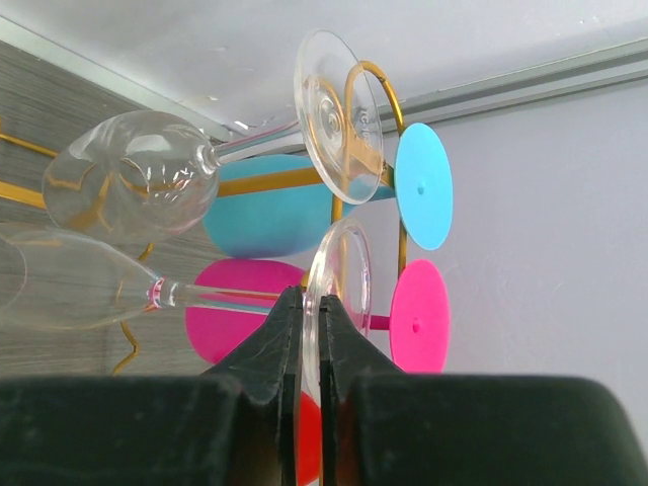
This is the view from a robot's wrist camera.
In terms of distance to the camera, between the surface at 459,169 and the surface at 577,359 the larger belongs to the surface at 459,169.
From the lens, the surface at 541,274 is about forty-three centimetres away.
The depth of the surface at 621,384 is thirty-nine centimetres.
